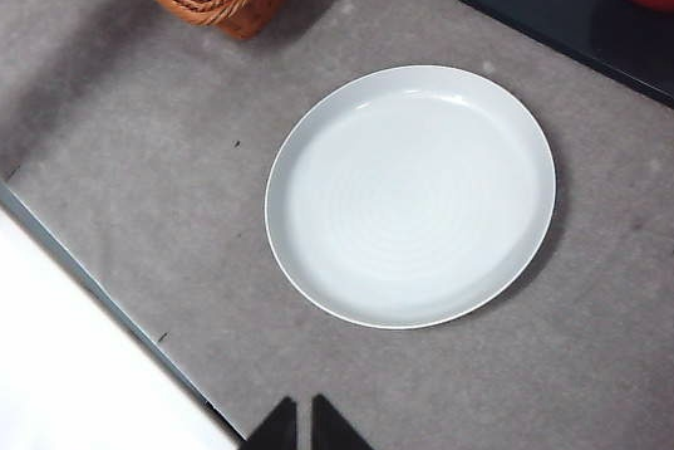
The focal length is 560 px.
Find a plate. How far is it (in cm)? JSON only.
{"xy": [316, 143], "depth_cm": 40.9}
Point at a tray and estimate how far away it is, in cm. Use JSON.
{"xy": [542, 16], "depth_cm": 38.6}
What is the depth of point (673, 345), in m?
0.31
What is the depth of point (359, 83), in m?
0.40
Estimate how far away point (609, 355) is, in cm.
31.9
